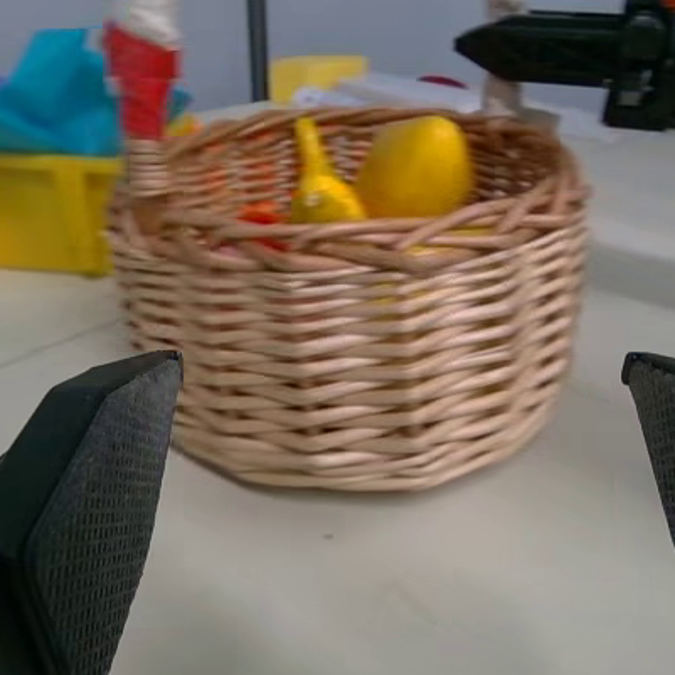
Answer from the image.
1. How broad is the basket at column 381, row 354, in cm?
Around 17.8 cm, I'd say.
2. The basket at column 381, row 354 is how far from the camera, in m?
Looks like 0.224 m.
